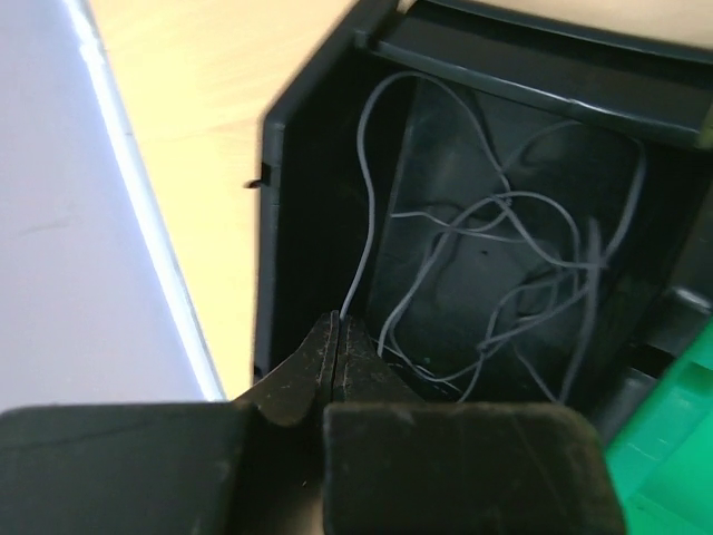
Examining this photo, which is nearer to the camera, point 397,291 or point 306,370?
point 306,370

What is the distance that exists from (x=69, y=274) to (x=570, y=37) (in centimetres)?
34.2

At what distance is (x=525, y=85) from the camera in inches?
4.57

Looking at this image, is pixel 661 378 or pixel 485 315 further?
pixel 485 315

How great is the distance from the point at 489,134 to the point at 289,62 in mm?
104

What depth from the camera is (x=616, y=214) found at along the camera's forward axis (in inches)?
6.02

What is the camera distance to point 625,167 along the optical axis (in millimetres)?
146

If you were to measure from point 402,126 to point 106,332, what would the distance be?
0.29 metres

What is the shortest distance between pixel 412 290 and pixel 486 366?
5.1 centimetres

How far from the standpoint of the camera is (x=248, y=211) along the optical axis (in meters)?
0.27

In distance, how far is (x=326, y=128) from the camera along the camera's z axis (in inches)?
5.57

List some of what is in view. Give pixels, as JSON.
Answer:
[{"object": "grey wire", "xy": [371, 212]}]

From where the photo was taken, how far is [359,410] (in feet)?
0.11

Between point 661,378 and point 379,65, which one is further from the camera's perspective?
point 379,65

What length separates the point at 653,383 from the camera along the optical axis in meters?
0.09

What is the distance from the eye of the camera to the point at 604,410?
0.336 ft

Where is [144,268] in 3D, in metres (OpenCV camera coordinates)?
(-0.179, -0.005, 0.360)

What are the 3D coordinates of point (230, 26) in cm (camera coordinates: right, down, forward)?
(-6.5, -12.5, 21.8)
